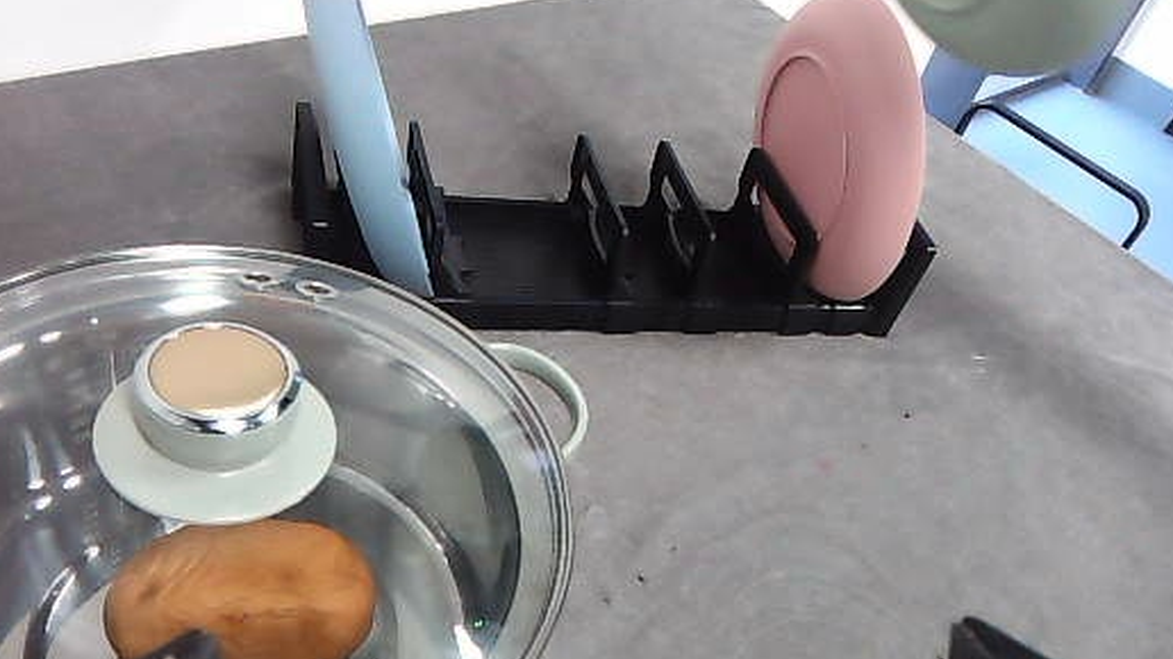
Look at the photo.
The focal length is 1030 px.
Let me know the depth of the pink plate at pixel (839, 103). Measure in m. 0.623 metres
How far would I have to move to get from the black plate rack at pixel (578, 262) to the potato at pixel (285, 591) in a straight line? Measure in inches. 15.4 inches
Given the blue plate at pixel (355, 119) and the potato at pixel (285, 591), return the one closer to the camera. The potato
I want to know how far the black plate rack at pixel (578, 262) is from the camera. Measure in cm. 71.0 centimetres
